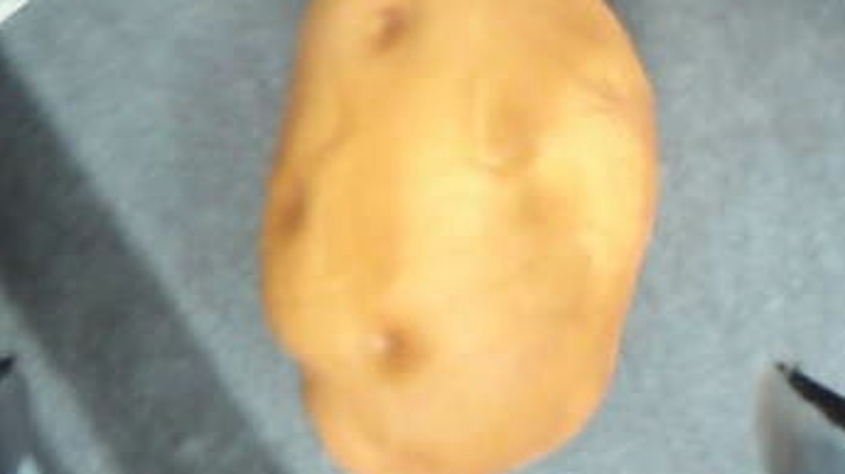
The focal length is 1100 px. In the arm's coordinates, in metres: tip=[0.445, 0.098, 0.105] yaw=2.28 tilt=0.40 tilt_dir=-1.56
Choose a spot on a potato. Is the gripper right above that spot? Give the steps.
Potato: at (458, 200)
Going straight down, the gripper lands at: (476, 322)
Gap right in the picture ~ -0.003 m
Gap up in the picture ~ 0.020 m
Picture right, in the arm's axes = (cos(yaw), sin(yaw)) = (cos(2.28), sin(2.28)) = (-0.651, 0.759)
Picture up, in the arm's axes = (-sin(yaw), cos(yaw)) = (-0.759, -0.651)
Move = gap right * picture right + gap up * picture up = -0.003 * (-0.651, 0.759) + 0.020 * (-0.759, -0.651) = (-0.013, -0.015) m
New position = tip + move = (0.445, 0.098) + (-0.013, -0.015) = (0.432, 0.083) m
Distance to move = sqrt((-0.013)**2 + (-0.015)**2) = 0.01985 m
Lined up (within 0.02 m)? 0.01985 < 0.02, so yes
